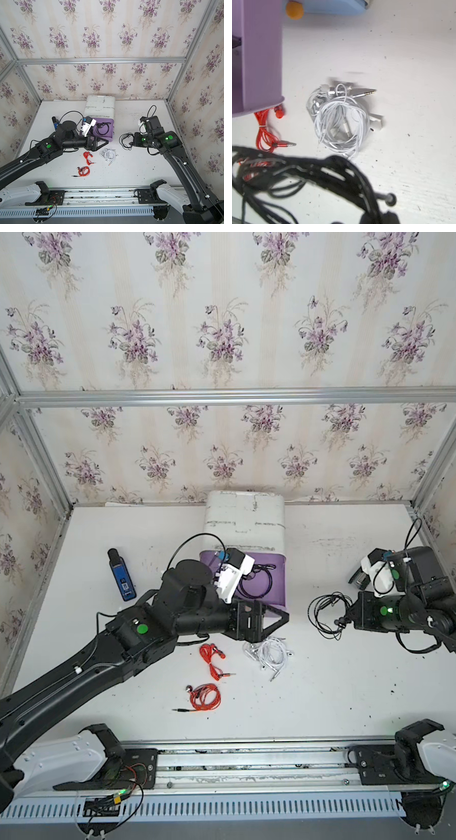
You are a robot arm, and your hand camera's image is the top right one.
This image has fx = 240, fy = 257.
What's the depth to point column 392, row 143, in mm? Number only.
319
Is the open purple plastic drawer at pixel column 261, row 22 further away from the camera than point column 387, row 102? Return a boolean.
False
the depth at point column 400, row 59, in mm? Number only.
307
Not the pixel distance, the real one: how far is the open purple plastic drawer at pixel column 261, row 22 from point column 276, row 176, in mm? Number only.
118
